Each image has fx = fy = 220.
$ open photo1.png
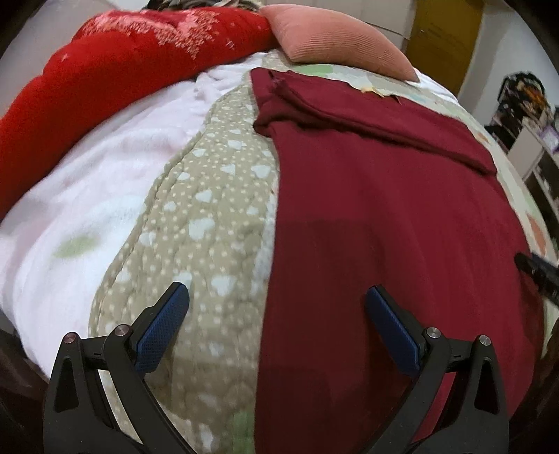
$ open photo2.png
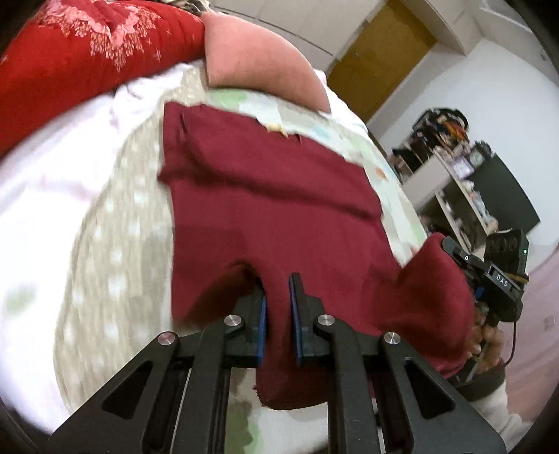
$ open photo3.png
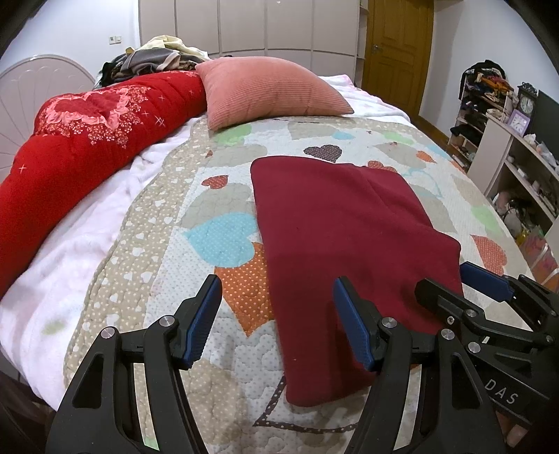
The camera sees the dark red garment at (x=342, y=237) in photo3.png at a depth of 17.2 cm.
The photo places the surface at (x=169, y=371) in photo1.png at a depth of 8.5 cm.
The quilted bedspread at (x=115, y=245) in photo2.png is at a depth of 15.7 cm.
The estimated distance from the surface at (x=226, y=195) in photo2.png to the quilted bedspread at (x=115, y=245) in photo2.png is 13.5 cm.
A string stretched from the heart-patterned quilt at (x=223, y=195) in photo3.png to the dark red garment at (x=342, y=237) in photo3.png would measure 19.8 cm.
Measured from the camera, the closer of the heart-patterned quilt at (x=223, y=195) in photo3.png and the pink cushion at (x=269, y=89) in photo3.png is the heart-patterned quilt.
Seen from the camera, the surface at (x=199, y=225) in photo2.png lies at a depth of 20.9 cm.
